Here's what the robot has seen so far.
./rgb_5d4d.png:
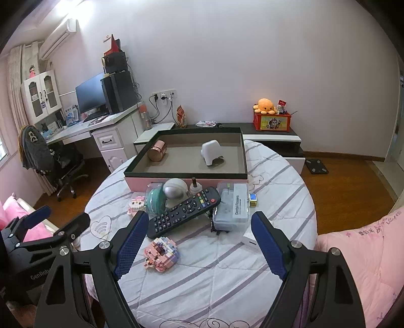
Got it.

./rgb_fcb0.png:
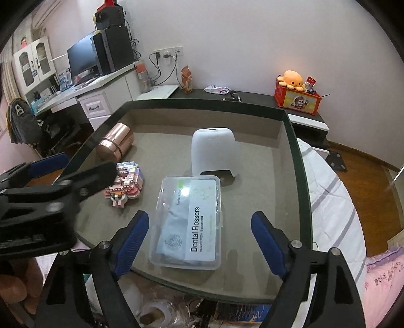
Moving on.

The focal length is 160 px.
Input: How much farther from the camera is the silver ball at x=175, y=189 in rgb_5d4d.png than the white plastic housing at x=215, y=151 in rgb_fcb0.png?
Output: 4.3 inches
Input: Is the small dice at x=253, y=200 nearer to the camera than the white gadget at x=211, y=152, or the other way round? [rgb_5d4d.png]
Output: the small dice
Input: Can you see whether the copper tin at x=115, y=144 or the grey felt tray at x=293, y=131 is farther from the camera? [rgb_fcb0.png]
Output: the copper tin
